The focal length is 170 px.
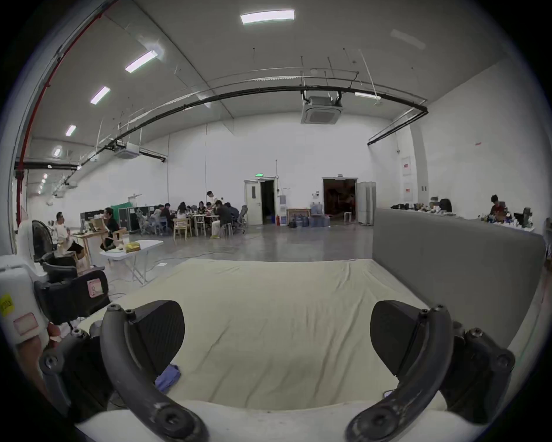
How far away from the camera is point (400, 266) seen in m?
0.936

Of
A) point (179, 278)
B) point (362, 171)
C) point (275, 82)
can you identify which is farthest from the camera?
point (362, 171)

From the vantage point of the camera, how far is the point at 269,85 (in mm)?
4436

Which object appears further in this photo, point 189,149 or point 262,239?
point 189,149

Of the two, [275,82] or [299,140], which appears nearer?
[275,82]

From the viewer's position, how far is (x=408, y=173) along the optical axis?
19.373ft

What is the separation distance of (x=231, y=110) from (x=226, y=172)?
2884 millimetres

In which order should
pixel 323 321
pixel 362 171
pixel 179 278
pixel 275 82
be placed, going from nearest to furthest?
1. pixel 323 321
2. pixel 179 278
3. pixel 275 82
4. pixel 362 171

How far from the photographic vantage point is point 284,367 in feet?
1.493

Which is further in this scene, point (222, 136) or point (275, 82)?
point (222, 136)

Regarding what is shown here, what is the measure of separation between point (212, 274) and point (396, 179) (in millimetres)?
8652

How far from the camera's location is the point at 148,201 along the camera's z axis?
7842 mm

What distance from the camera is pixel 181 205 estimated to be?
16.424ft

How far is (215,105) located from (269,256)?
5799mm

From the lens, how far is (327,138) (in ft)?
22.008

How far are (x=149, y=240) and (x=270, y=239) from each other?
3.590 metres

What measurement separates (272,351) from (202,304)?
546mm

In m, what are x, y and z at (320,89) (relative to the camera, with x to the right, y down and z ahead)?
(0.982, -2.951, 2.884)

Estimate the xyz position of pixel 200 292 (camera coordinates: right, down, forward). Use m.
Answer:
(-0.518, 0.492, 1.003)

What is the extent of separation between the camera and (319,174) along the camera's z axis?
694.8 centimetres

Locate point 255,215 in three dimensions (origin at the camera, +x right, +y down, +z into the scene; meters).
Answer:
(-0.940, -0.236, 7.432)

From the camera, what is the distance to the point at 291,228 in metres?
6.316

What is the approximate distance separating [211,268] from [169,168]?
8.586 m
